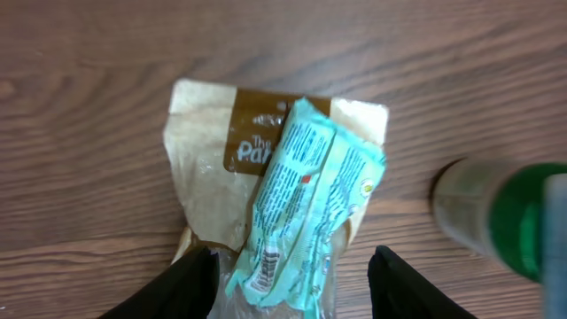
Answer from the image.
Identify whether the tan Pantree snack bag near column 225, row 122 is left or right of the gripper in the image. Left
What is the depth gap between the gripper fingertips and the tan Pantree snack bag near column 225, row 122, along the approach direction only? 11.4 centimeters
